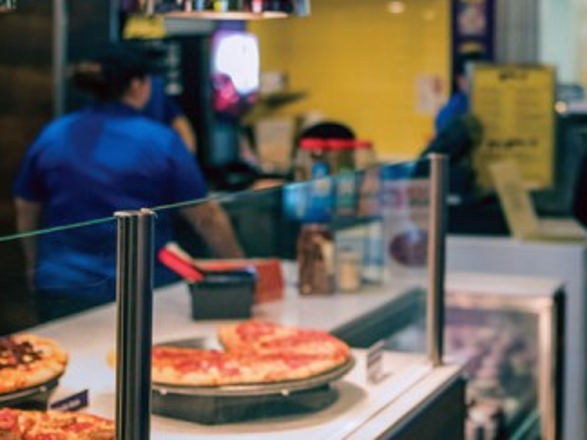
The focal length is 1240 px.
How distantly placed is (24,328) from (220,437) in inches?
20.9

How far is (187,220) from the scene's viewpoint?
2160 mm

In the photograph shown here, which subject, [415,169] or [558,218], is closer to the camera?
[415,169]

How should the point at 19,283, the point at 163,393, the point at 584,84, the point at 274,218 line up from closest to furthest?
the point at 19,283, the point at 163,393, the point at 274,218, the point at 584,84

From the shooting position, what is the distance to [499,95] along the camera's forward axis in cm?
593

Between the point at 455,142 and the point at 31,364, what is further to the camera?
the point at 455,142

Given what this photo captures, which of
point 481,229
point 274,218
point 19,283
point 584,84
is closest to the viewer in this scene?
point 19,283

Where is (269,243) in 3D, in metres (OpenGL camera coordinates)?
(-0.06, -0.06, -2.98)

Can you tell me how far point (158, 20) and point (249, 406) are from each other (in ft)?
13.4

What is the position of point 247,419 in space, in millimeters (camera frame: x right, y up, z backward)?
(-89, -386, -2426)

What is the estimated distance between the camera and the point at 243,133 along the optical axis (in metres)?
8.87

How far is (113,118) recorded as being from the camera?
426 centimetres

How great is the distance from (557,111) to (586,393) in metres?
1.48

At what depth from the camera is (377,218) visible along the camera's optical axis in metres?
3.20

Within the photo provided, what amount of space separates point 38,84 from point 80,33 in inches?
11.0

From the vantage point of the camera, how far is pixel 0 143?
4899 mm

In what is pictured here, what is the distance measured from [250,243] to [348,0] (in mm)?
7757

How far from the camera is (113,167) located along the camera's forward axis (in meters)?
4.18

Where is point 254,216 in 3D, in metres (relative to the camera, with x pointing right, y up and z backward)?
(-0.09, 0.01, -2.76)

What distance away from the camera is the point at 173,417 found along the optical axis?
7.28 ft

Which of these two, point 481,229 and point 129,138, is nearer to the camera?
point 129,138

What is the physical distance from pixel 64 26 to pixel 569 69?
24.4ft

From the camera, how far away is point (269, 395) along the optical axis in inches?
95.8
